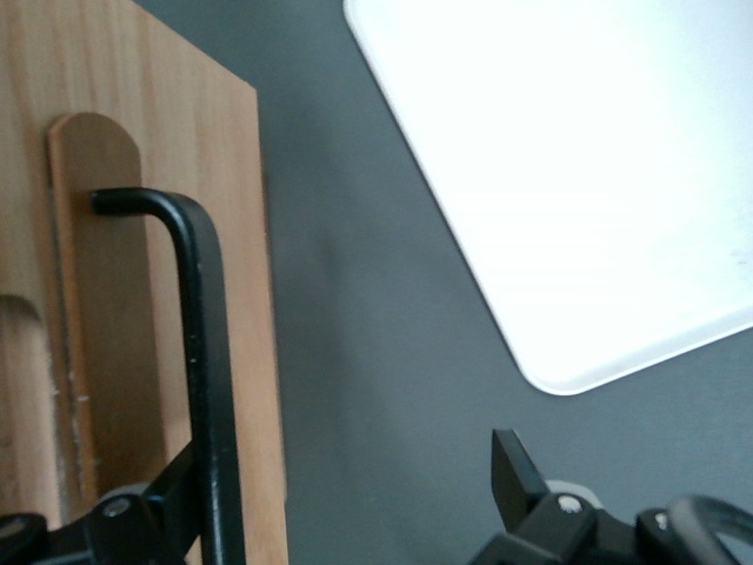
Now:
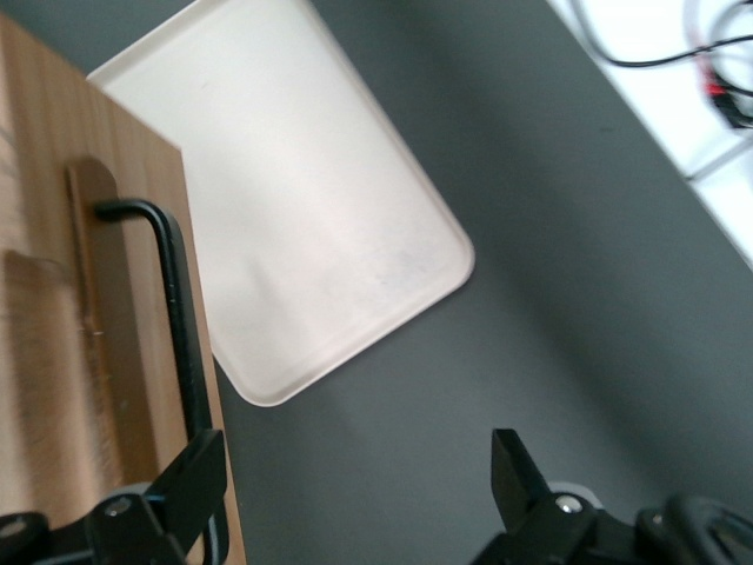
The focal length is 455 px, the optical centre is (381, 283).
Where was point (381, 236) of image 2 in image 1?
[751, 198]
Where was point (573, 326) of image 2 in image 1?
out of view
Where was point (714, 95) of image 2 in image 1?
out of view
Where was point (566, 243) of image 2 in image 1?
out of view
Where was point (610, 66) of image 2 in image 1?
out of view
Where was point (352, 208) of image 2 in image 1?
[713, 158]
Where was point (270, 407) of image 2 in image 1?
[560, 396]
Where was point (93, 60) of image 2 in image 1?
out of view
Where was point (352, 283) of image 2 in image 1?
[696, 257]
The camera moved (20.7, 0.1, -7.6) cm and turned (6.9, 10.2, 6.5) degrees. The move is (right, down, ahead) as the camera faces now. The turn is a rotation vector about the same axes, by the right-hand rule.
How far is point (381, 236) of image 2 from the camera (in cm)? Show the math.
Same point in image 1: (751, 198)
Lens distortion: small
Corrected for the turn = (751, 198) rotated by (-6.9, -10.2, -6.5) degrees = (620, 228)
Parallax in x = 620 − 381 = 239 px
Pixels from centre = 620 − 381 = 239 px
Depth = (focal length × move right − pixels from centre × move ahead) / parallax = (455 × 20.7 − 239 × (-7.6)) / 239 = (9418.5 − (-1816.4)) / 239 = 11234.9 / 239 = 47.0 cm
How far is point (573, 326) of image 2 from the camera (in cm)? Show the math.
Same point in image 1: out of view, so can't triangulate
Estimated depth ≈ 45.6 cm
